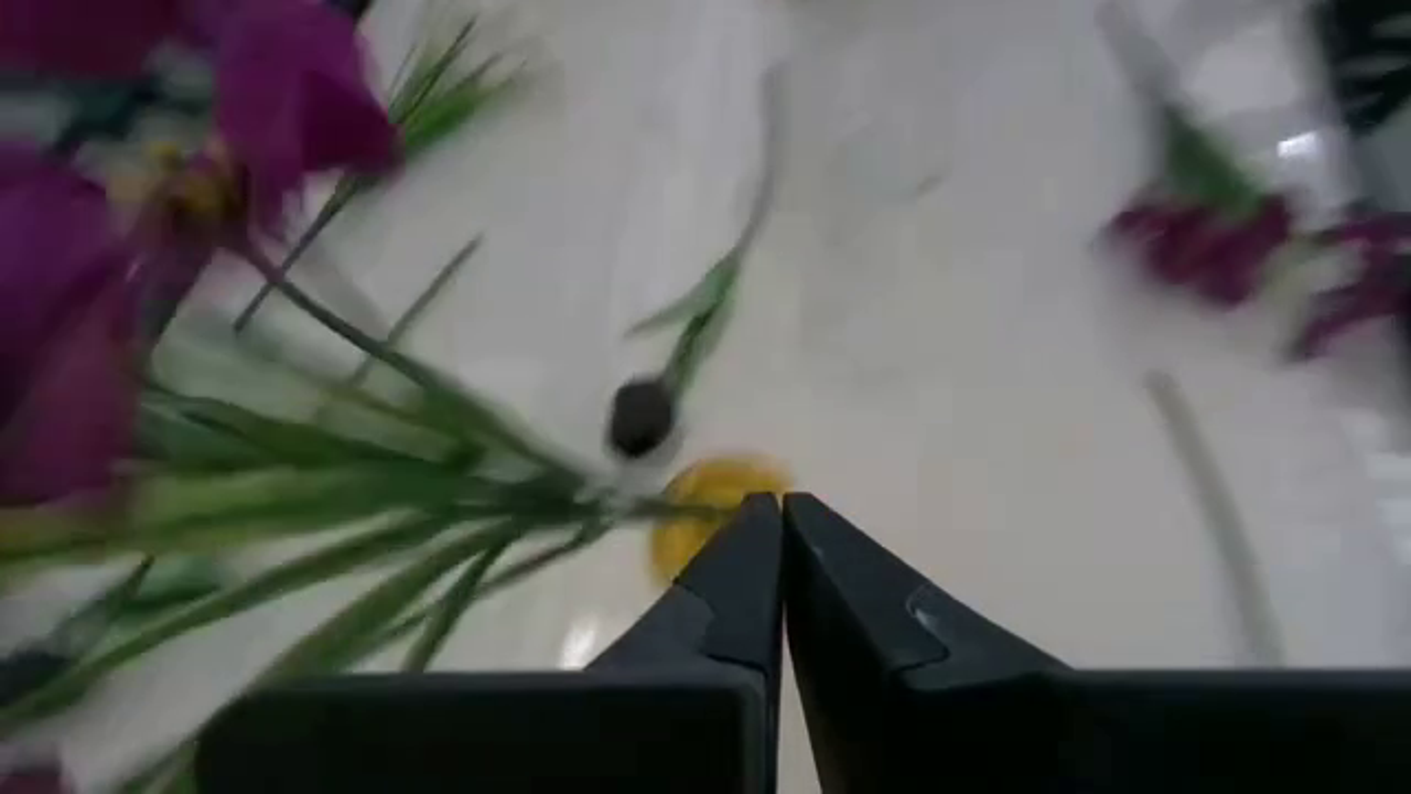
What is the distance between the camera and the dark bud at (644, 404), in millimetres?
388 millimetres
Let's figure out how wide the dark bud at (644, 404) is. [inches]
1.3 inches
